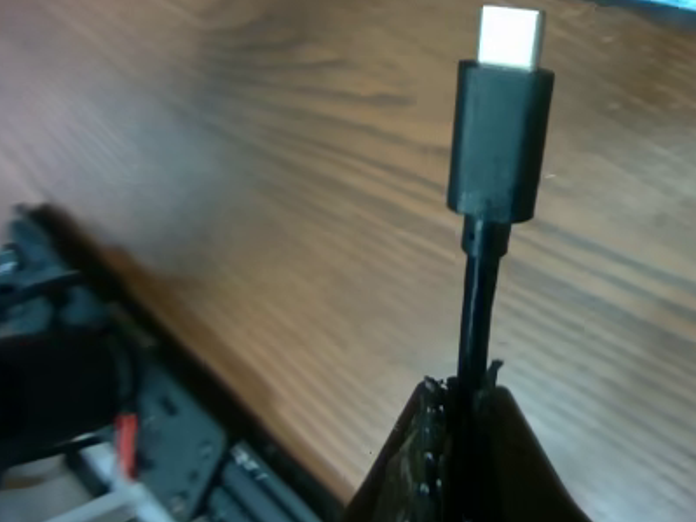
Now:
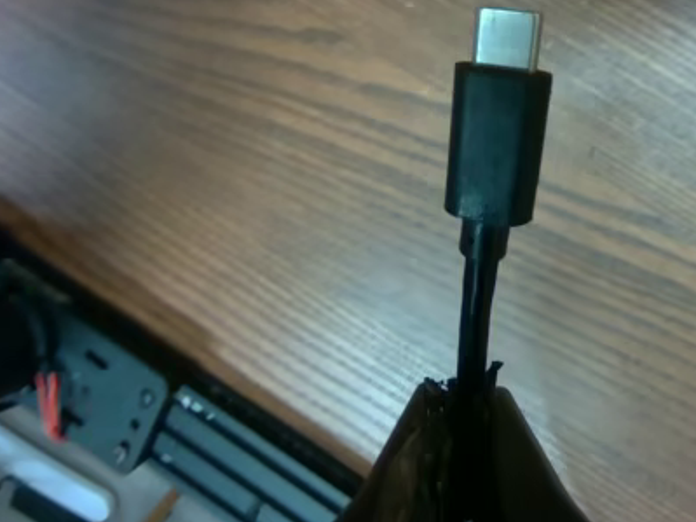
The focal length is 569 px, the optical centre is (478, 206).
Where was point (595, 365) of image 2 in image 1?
[665, 468]
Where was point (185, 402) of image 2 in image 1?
[241, 458]
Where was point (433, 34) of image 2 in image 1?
hidden
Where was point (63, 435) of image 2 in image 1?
[135, 477]
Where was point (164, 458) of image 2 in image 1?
[217, 514]
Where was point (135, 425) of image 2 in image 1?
[194, 476]
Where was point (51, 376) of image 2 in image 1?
[131, 417]
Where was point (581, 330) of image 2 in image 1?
[648, 424]
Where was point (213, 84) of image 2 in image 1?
[295, 147]
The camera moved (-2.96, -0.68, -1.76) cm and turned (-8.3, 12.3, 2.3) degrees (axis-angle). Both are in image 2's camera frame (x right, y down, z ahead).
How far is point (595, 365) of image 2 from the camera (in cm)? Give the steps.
Same point in image 1: (665, 468)
Lens distortion: small
With the camera's turn undone = (665, 468) rotated by (8.3, -12.3, -2.3) degrees = (538, 360)
Parallax in x = 538 - 595 = -57 px
Pixels from centre = 538 - 478 = 60 px
Depth = (focal length × move right - pixels from centre × move ahead) / parallax = (569 × (-2.96) - 60 × (-1.76)) / (-57) = (-1684.24 - (-105.6)) / (-57) = -1578.64 / (-57) = 27.7 cm
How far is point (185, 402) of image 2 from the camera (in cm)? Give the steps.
Same point in image 1: (241, 458)
Lens distortion: small
With the camera's turn undone = (241, 458) rotated by (8.3, -12.3, -2.3) degrees = (110, 400)
Parallax in x = 110 - 185 = -75 px
Pixels from centre = 110 - 478 = -368 px
Depth = (focal length × move right - pixels from centre × move ahead) / parallax = (569 × (-2.96) - (-368) × (-1.76)) / (-75) = (-1684.24 - 647.68) / (-75) = -2331.92 / (-75) = 31.1 cm
